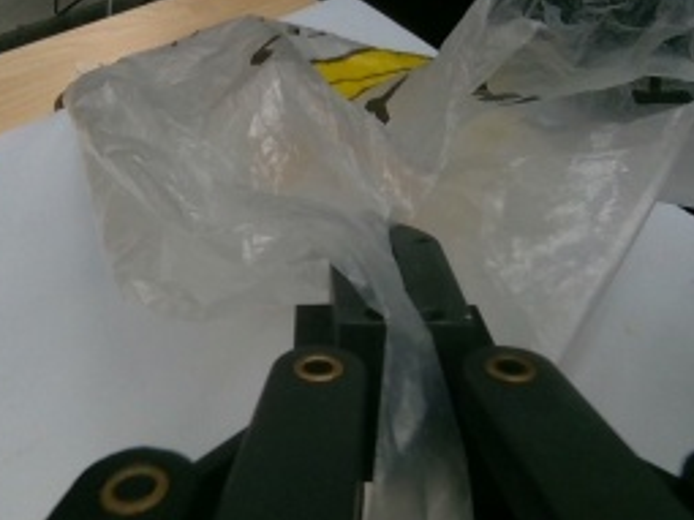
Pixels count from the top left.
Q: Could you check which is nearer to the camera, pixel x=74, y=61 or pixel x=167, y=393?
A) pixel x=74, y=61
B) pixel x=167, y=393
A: B)
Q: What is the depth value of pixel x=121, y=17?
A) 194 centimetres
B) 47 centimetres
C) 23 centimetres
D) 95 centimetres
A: B)
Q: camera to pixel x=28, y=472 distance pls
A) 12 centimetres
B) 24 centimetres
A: B)
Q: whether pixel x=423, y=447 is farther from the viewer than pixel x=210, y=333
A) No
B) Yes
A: A)
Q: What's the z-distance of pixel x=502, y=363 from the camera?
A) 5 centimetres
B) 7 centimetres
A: B)
